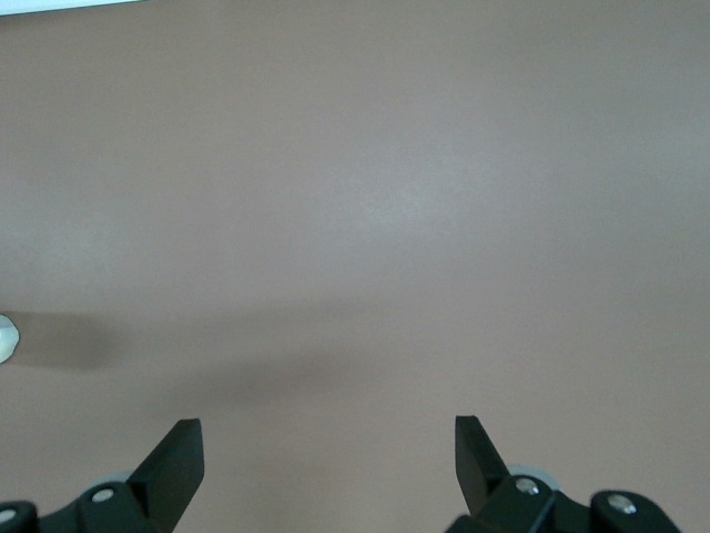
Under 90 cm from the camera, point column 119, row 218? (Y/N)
Y

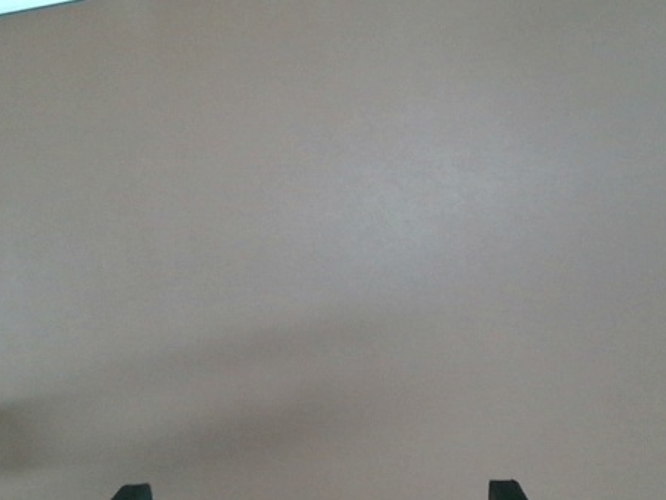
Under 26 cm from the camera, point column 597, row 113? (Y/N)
N

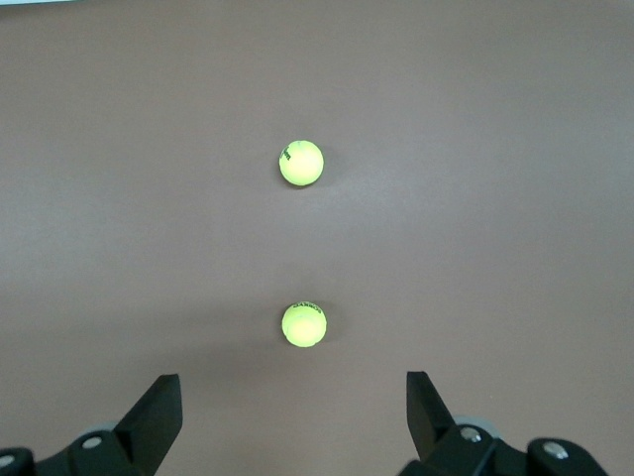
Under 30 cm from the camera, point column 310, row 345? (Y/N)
N

